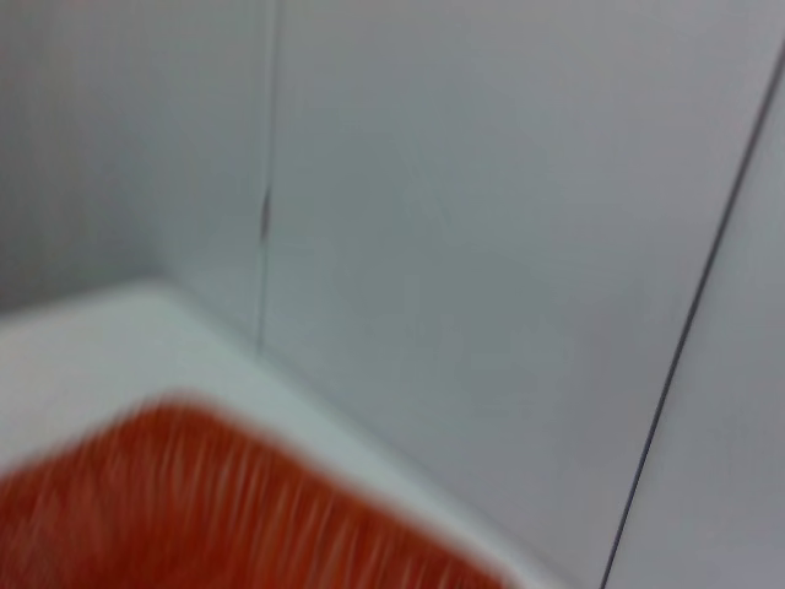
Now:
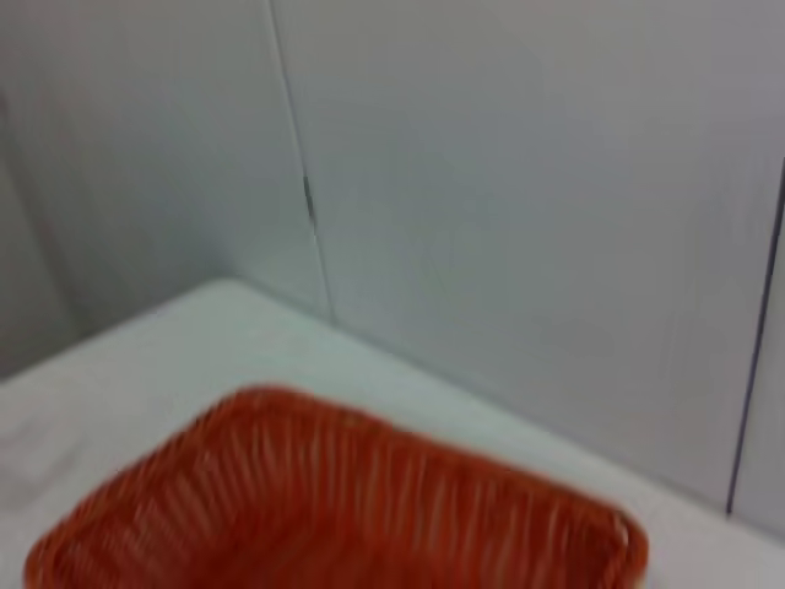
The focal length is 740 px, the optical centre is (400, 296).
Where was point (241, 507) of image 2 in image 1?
[137, 524]
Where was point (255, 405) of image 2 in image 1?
[174, 425]
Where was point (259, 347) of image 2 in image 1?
[178, 371]
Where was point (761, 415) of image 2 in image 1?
[640, 516]
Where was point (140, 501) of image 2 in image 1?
[41, 498]
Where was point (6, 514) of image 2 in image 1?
out of view
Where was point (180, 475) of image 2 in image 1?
[86, 480]
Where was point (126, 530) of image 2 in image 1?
[22, 527]
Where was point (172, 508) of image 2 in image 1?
[70, 512]
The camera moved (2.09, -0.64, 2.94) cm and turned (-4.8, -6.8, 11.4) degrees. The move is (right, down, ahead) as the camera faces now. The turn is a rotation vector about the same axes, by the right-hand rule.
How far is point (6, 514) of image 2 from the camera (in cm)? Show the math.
Match in image 1: out of view, so can't triangulate
Estimated depth ≈ 56.4 cm
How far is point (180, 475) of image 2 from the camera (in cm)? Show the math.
Match in image 1: (86, 480)
Lens distortion: small
Corrected for the turn = (86, 480) rotated by (4.8, 6.8, -11.4) degrees = (223, 456)
Shift in x = 223 − 180 = 43 px
Pixels from centre = 223 − 400 = -177 px
Depth = (focal length × move right − pixels from centre × move ahead) ÷ shift = (740 × 2.09 − (-177) × 2.94) ÷ 43 = (1546.6 − (-520.38)) ÷ 43 = 2066.98 ÷ 43 = 48.1 cm
